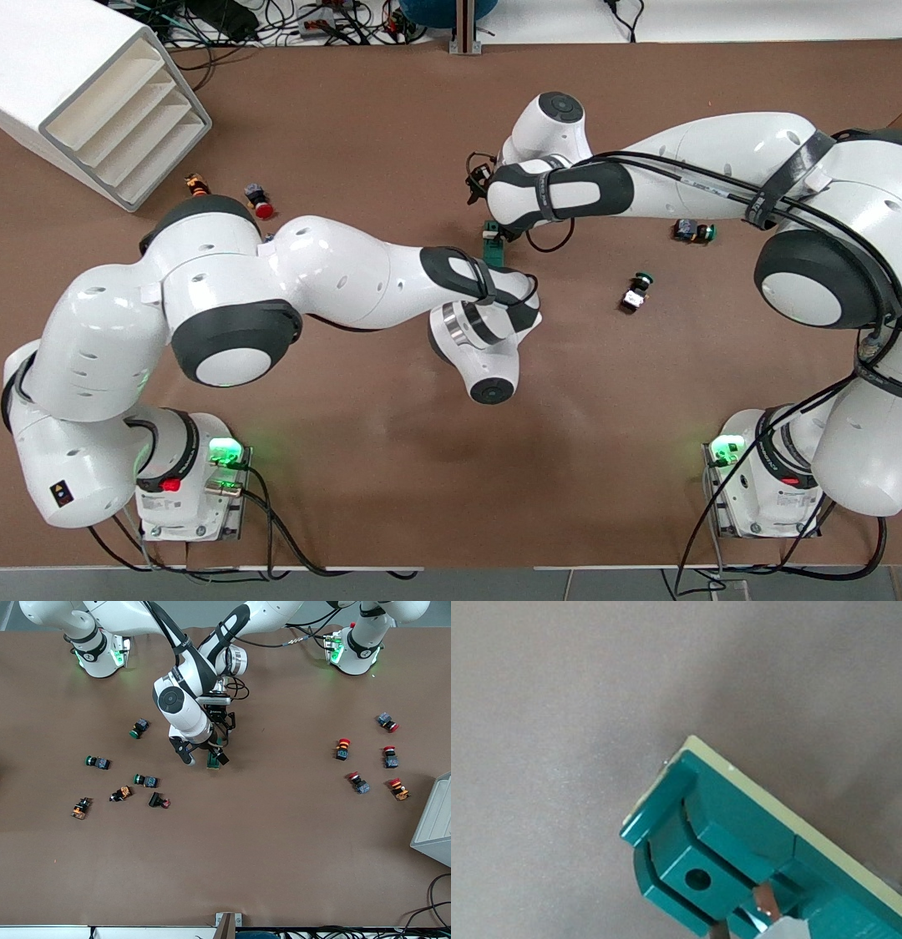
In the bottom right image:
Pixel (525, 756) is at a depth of 8.3 in.
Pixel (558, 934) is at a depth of 9.4 in.
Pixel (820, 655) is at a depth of 7.0 in.
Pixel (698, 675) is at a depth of 7.4 in.
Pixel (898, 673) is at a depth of 6.9 in.
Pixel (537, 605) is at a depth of 7.5 in.
